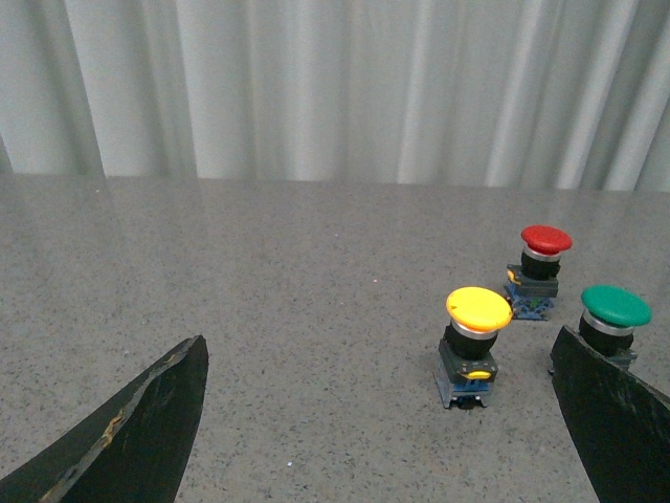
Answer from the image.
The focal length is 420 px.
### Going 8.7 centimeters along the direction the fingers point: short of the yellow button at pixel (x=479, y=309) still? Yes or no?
yes

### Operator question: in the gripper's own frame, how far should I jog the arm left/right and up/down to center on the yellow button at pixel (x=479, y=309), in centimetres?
right by 7.9 centimeters, down by 8.3 centimeters

